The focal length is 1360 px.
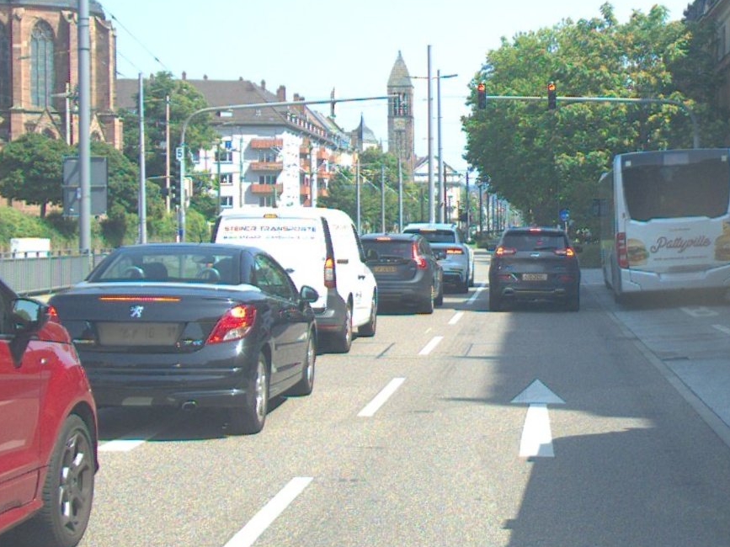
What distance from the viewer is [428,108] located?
215 ft

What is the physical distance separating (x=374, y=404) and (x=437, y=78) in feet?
177

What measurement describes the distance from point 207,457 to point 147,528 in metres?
2.33

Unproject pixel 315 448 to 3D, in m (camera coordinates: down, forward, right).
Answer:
(1.18, 9.80, -0.34)

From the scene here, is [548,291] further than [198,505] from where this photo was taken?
Yes

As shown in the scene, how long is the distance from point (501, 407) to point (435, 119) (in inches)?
2523

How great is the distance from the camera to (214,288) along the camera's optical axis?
10696 mm

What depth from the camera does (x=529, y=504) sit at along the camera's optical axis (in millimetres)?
7712

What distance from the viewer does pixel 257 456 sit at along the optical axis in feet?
31.4

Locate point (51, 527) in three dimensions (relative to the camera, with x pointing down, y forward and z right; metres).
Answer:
(1.10, 6.51, -1.41)

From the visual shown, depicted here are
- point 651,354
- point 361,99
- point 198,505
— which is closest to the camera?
point 198,505

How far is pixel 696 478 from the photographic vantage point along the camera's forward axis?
27.9ft

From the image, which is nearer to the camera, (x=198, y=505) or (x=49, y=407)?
(x=49, y=407)

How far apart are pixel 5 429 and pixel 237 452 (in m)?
4.09

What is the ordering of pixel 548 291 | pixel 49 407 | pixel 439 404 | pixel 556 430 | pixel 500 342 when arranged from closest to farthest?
1. pixel 49 407
2. pixel 556 430
3. pixel 439 404
4. pixel 500 342
5. pixel 548 291

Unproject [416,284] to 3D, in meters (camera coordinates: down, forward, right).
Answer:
(0.19, 25.46, 0.95)

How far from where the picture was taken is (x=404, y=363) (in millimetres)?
16171

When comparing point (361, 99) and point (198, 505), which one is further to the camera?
point (361, 99)

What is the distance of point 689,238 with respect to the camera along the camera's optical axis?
86.4ft

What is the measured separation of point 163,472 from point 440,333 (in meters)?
12.2

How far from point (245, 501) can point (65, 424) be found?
160cm

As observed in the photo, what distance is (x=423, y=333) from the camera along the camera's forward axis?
68.7 ft

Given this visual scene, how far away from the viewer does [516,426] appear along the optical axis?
10893 mm
